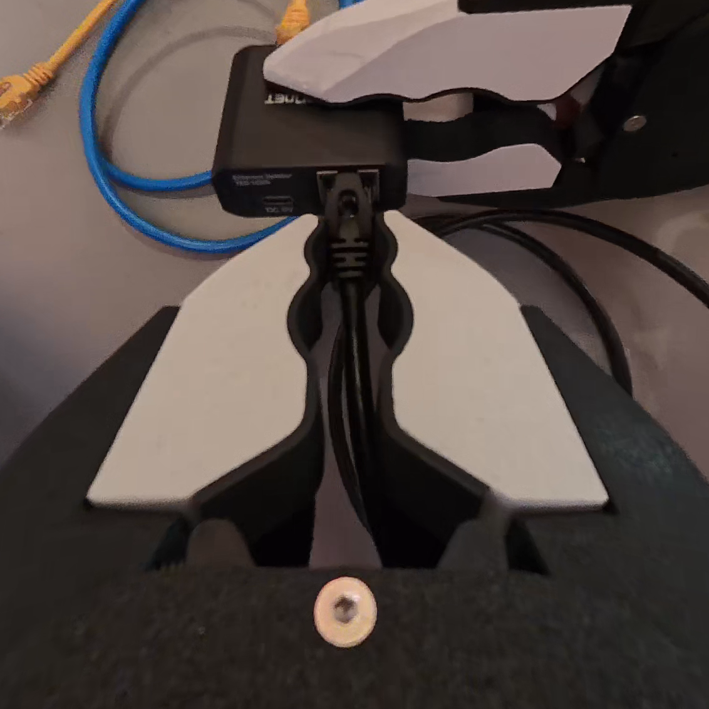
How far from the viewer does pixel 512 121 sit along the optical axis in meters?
0.148

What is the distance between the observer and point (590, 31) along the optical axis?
110mm

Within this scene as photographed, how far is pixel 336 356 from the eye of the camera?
0.223 metres

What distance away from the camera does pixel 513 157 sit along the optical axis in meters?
0.152

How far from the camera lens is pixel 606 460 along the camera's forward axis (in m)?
0.071

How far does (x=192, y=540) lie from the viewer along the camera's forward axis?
0.207 feet

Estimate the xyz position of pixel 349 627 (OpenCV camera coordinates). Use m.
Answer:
(0.000, 0.026, 0.057)

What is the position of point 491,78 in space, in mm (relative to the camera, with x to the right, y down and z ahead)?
(36, -74, 122)

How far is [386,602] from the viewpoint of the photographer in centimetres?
5.5

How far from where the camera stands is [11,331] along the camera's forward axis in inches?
9.32

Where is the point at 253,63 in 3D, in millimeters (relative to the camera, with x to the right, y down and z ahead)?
(-30, -87, 135)

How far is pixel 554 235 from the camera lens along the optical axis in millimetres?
230
